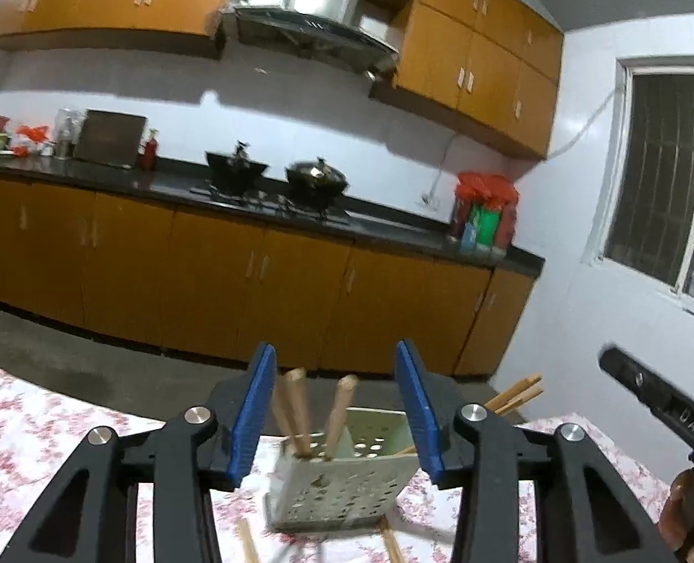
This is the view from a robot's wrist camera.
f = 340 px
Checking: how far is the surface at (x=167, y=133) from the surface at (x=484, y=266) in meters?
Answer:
1.87 m
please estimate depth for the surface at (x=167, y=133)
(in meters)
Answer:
1.56 m
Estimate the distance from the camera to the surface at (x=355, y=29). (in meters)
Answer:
1.23 m
